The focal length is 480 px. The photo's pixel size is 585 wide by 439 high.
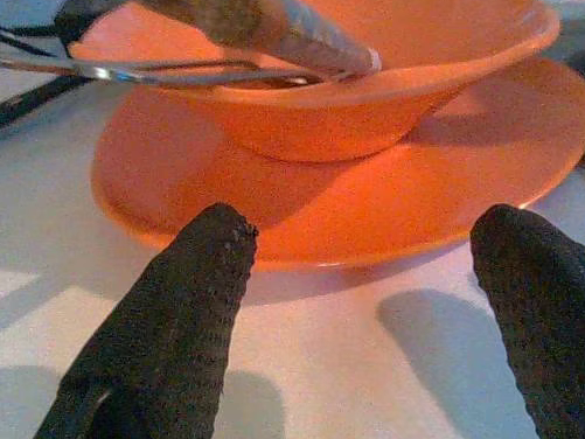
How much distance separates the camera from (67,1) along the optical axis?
0.354 meters

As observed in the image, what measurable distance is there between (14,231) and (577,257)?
0.669 ft

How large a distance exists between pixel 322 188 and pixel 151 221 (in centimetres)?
6.9

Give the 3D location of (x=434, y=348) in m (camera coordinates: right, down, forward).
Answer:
(0.043, 0.039, 0.140)

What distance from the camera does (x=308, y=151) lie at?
19.2 cm

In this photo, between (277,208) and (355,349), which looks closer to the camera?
(355,349)

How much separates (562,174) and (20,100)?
276 mm

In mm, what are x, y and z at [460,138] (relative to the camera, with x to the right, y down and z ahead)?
(79, -38, 217)

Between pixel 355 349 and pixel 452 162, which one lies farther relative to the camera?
pixel 452 162

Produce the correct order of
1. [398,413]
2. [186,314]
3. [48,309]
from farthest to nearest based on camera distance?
1. [48,309]
2. [398,413]
3. [186,314]

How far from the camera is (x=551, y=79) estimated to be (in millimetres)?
229

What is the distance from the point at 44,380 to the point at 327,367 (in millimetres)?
84

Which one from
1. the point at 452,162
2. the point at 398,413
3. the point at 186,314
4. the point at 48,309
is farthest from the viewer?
the point at 452,162

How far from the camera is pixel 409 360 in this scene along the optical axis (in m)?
0.138

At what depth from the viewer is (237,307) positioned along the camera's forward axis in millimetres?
95

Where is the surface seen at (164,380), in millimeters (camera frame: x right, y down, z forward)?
(-16, 21, 63)

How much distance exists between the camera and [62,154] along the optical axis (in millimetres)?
244

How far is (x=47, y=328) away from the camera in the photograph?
0.161m

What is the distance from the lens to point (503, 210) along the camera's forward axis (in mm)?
95

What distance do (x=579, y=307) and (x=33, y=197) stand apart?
219mm

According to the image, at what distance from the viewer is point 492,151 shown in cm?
20.4

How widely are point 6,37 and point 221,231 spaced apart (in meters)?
0.347

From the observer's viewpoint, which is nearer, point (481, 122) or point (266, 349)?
point (266, 349)
